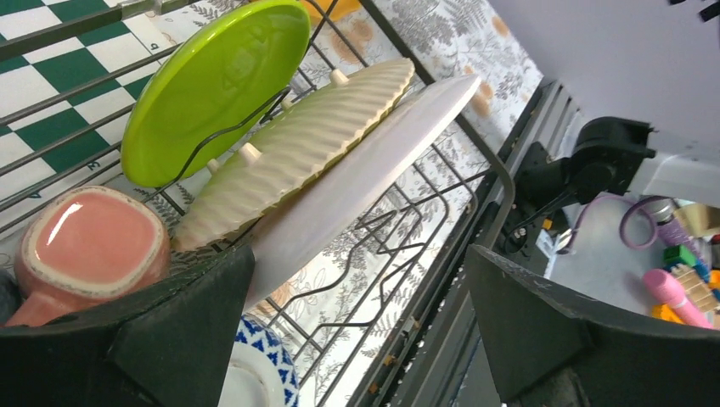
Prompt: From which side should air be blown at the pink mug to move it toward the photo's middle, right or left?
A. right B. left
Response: B

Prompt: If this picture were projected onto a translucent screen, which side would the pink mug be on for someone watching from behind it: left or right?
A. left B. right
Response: B

